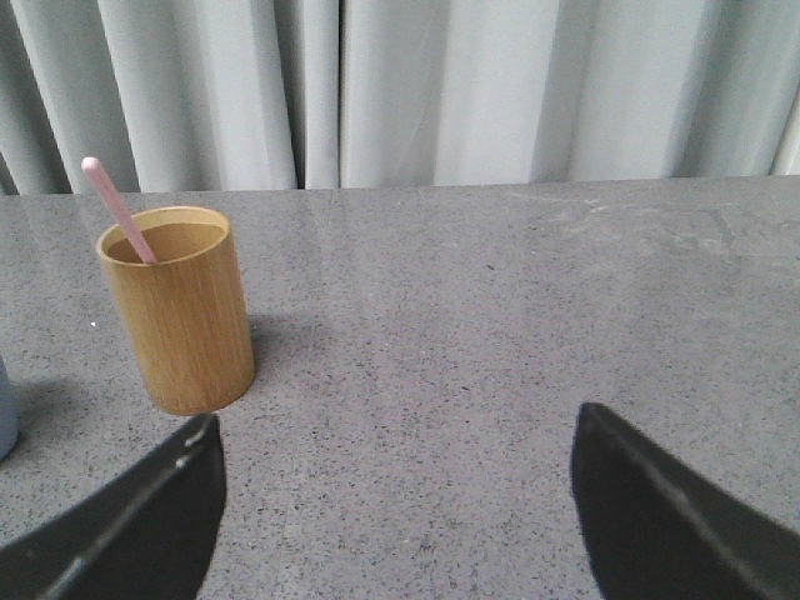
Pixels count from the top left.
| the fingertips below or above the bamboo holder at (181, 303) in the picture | Below |
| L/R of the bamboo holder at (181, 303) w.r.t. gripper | Left |
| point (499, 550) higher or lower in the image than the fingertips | Lower |
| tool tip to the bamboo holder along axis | 10.3 in |
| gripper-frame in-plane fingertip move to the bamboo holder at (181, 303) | 5.5 in left, 3.0 in down |
